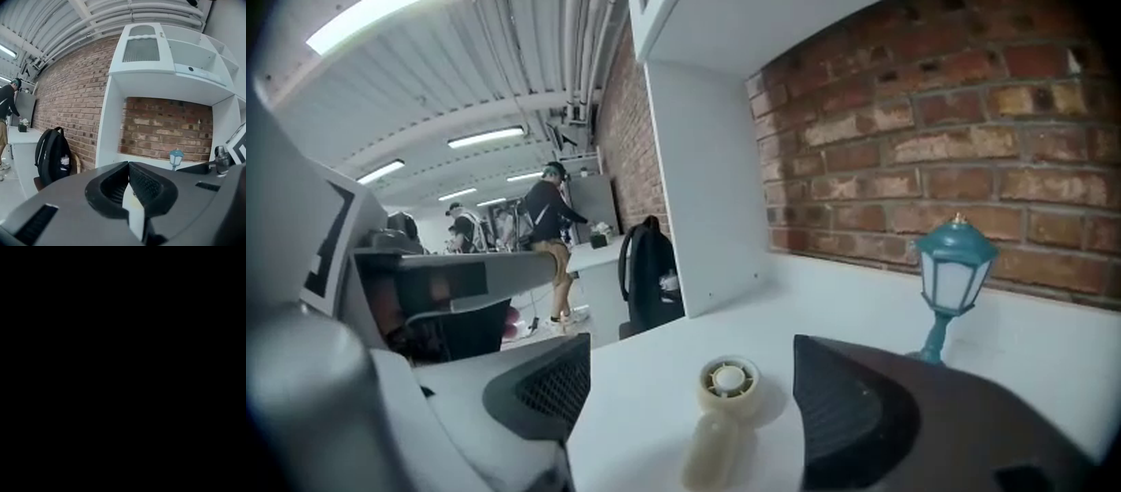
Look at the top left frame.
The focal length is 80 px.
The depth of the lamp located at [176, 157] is 29 centimeters.
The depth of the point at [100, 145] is 32 centimeters.
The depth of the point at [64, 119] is 85 centimeters.
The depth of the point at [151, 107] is 57 centimeters.
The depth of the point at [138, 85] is 40 centimeters.
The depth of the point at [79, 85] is 84 centimeters.
